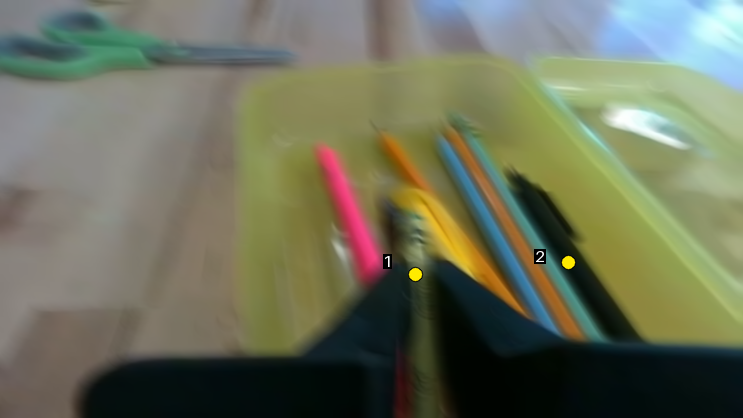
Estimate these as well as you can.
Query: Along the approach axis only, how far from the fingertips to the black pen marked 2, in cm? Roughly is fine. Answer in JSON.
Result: {"value_cm": 4}
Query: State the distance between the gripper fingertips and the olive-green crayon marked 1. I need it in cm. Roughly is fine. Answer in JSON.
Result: {"value_cm": 1}
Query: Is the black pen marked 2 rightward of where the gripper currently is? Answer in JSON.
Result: {"value": true}
